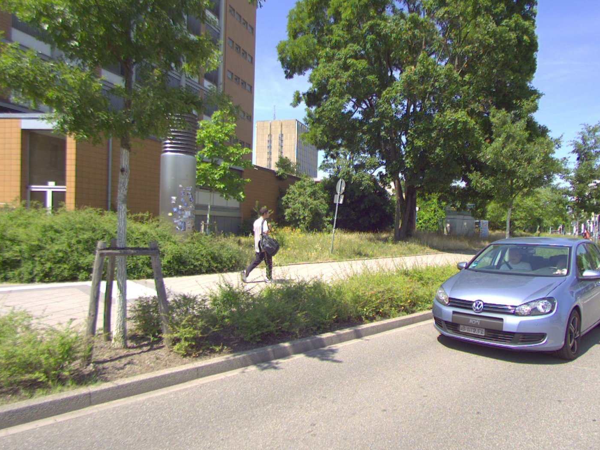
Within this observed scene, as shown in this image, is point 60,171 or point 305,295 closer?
point 305,295

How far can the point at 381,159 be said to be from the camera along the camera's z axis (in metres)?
24.6

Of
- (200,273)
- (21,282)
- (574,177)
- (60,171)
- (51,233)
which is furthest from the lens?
(574,177)

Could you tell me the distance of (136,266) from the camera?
32.9 feet

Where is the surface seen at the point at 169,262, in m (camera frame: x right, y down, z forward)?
(-3.19, 0.88, 10.61)

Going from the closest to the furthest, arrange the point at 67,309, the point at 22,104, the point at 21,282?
the point at 22,104 → the point at 67,309 → the point at 21,282

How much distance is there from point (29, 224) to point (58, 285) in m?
2.49

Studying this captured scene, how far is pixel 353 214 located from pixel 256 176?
9.87 meters

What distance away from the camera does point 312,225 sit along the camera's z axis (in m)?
31.9

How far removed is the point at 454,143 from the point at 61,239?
63.7ft

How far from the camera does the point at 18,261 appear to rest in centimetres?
932

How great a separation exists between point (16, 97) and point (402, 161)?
21508mm

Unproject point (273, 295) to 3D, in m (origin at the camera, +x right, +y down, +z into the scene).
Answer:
(-0.40, 1.07, 6.72)

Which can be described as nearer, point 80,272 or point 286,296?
point 286,296

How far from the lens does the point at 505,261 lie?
7.51m

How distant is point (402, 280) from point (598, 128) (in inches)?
743

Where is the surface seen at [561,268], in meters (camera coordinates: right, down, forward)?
(3.92, 0.62, 6.26)

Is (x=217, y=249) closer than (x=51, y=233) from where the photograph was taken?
No

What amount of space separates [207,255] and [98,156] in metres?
8.89

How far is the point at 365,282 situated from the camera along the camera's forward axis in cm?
733

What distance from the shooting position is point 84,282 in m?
8.98

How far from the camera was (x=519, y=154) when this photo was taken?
11.8m

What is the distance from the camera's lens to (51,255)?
9042mm
